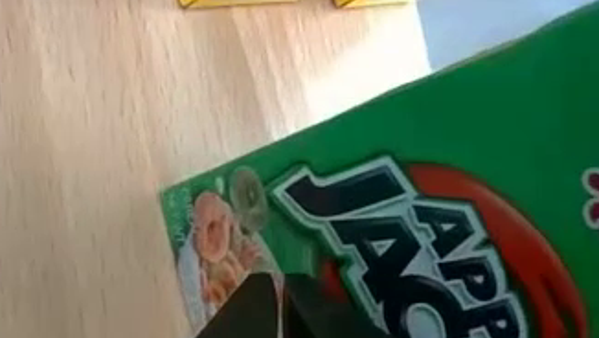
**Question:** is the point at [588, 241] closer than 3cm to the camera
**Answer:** No

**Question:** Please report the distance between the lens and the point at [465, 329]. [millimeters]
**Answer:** Approx. 90mm

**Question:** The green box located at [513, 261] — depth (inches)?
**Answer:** Approx. 3.3in

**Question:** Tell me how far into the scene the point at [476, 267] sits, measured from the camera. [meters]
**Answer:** Approx. 0.087m

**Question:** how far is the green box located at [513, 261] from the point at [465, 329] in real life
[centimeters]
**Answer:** Approx. 1.4cm

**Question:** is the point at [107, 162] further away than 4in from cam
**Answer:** Yes

